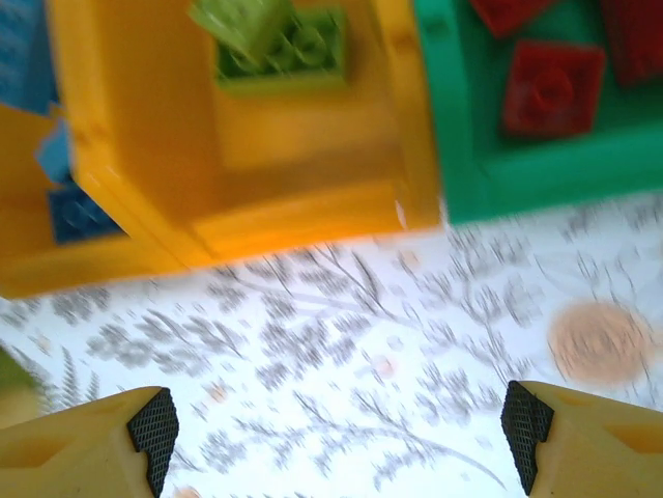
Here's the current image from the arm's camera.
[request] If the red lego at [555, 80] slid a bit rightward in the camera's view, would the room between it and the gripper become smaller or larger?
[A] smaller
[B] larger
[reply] [B] larger
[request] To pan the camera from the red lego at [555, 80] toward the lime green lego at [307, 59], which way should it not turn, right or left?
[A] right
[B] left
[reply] [A] right
